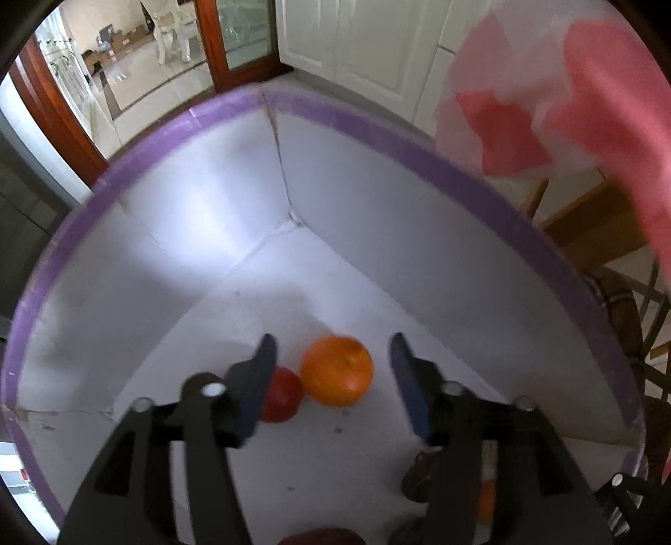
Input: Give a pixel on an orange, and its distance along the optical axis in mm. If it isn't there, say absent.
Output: <338, 371>, 124 millimetres
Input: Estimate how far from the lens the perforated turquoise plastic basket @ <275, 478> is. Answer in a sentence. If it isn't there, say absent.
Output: absent
